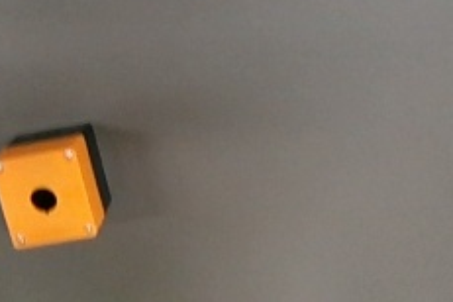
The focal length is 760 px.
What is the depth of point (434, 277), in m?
0.686
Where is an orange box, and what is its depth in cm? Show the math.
Position in the image: (48, 175)
Opposite edges: (0, 201), (105, 175)
Size in the image = √((105 − 0)² + (201 − 175)²) = 108 px
Real size ≈ 8.7 cm
Depth = focal length × real size / size in the image = 760 × 8.7 / 108 = 61.2 cm
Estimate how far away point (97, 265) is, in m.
0.697
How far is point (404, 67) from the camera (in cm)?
63.7
